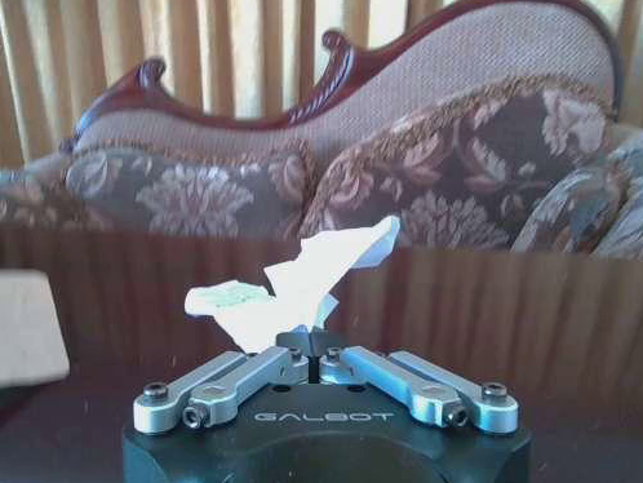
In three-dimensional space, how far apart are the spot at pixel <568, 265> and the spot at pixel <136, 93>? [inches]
~58 in.

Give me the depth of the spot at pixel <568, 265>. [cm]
~39 cm.

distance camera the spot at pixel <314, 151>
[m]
~1.45 m.

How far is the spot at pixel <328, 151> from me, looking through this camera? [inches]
~58 in.

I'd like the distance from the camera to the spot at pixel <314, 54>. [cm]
~199 cm.

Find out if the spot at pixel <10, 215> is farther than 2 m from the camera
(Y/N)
N.

